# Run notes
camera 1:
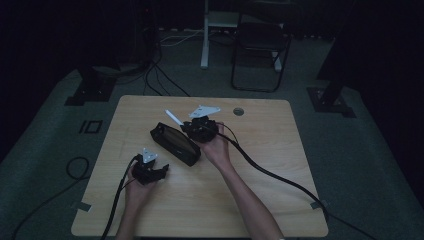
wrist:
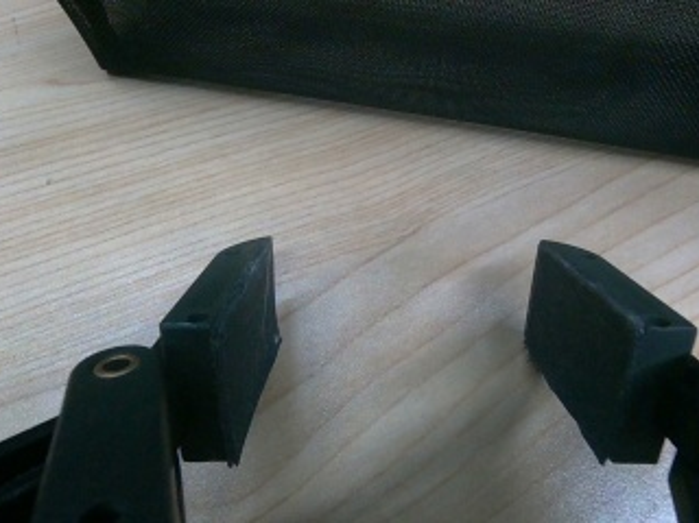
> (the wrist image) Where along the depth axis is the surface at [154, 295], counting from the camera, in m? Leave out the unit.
0.112
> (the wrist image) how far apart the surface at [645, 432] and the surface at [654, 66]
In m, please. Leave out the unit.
0.086
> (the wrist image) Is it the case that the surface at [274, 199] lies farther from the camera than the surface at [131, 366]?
yep
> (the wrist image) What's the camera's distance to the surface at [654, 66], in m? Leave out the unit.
0.107
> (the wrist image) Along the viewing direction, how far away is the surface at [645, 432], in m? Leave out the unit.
0.066
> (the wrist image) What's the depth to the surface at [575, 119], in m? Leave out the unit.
0.125
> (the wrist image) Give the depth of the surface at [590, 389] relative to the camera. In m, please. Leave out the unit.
0.072
